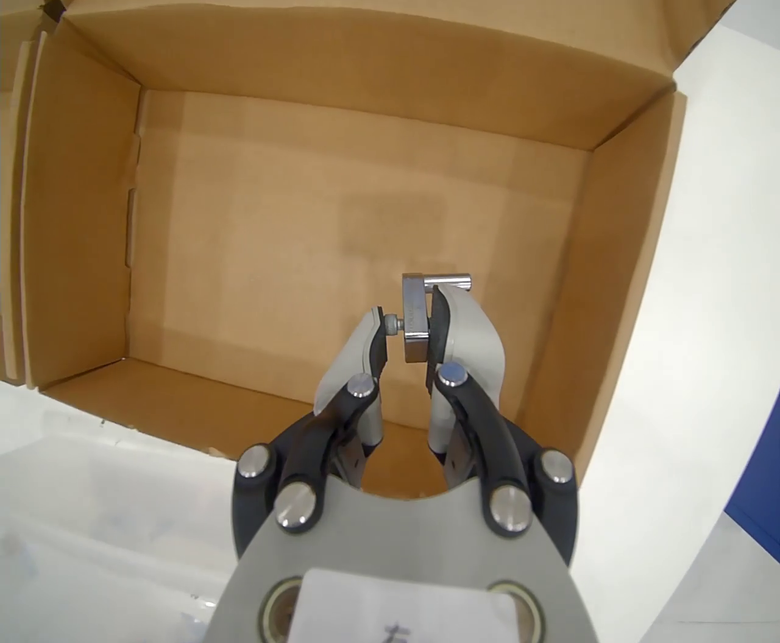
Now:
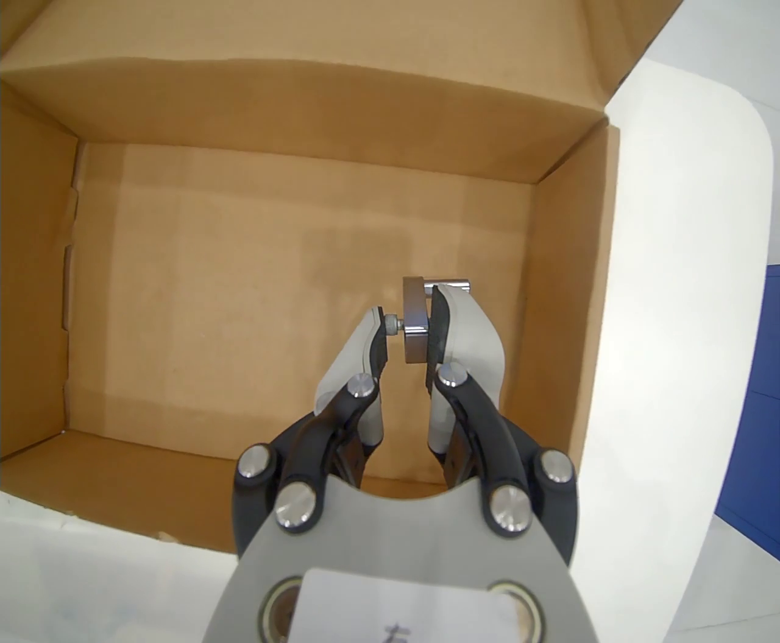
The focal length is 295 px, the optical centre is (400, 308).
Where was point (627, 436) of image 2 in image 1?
[650, 416]
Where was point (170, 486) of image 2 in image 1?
[219, 410]
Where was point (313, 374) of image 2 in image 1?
[349, 325]
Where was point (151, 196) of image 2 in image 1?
[208, 146]
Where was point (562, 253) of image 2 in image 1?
[610, 224]
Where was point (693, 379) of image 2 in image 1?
[728, 367]
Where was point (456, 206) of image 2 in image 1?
[504, 169]
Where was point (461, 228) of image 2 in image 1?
[507, 193]
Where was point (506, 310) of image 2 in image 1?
[543, 279]
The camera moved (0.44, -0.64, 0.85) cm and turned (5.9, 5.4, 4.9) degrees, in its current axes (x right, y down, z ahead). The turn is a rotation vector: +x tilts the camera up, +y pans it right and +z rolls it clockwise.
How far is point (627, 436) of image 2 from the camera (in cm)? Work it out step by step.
In image 1: (650, 416)
Lens distortion: small
With the camera's turn undone = (650, 416) rotated by (-5.9, -5.4, -4.9) degrees = (623, 422)
Disparity in y = 422 - 436 = -14 px
Pixels from centre = 422 - 308 = 114 px
Depth = (focal length * move down - pixels from centre * move ahead) / disparity = (295 * (-0.64) - 114 * 0.85) / (-14) = (-188.8 - 96.9) / (-14) = -285.7 / (-14) = 20.4 cm
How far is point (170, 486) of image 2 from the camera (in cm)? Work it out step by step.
In image 1: (219, 410)
Lens distortion: too large to triangulate
Depth: about 15.4 cm
